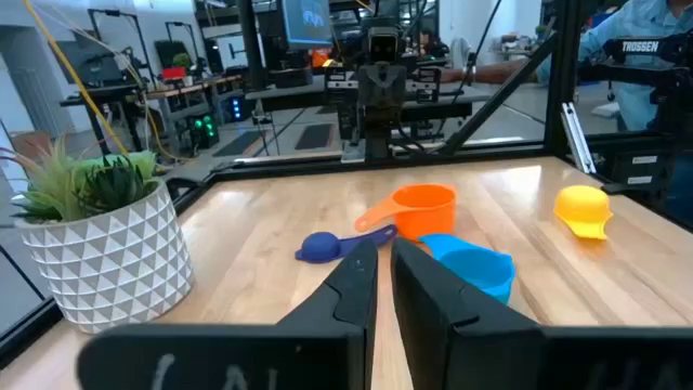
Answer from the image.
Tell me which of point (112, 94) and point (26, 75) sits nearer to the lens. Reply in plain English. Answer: Pretty sure it's point (112, 94).
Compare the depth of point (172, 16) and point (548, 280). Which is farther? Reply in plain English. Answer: The farther one is point (172, 16).
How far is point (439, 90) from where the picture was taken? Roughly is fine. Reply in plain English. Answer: 56 cm, roughly.
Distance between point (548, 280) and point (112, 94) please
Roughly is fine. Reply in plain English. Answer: It comes to 481 cm.
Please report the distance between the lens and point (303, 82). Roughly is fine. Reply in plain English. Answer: Depth: 118 cm.
